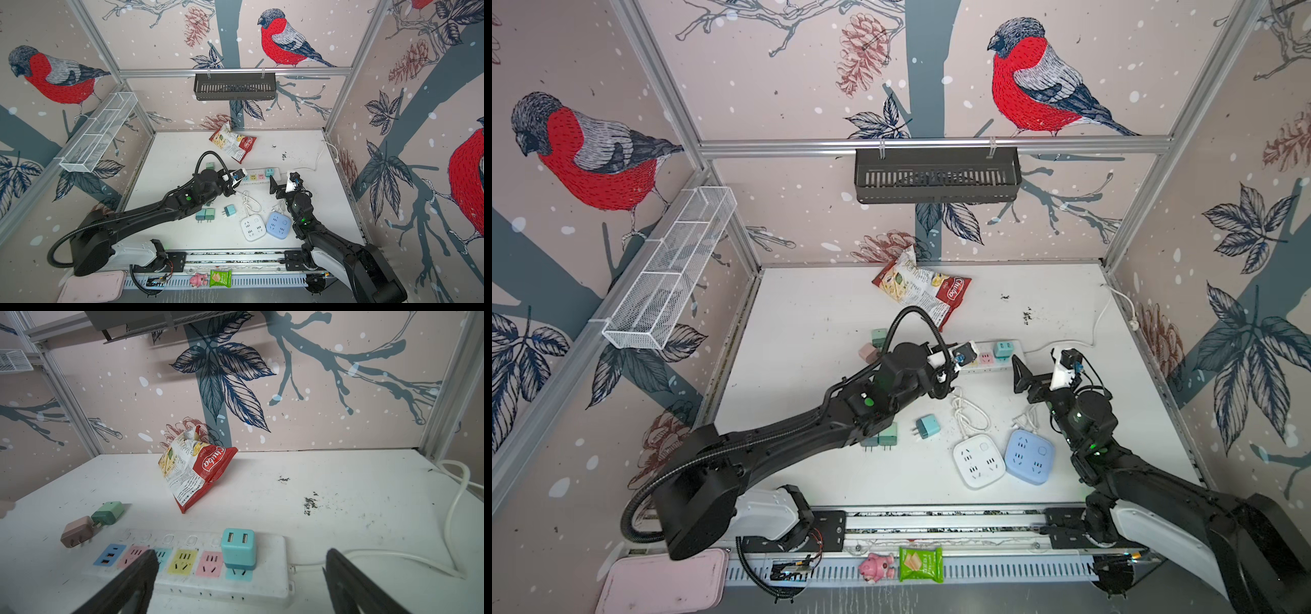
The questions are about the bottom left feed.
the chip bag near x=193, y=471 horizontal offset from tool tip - Left 11.2 cm.
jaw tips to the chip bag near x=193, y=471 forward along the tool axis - 29.8 cm.
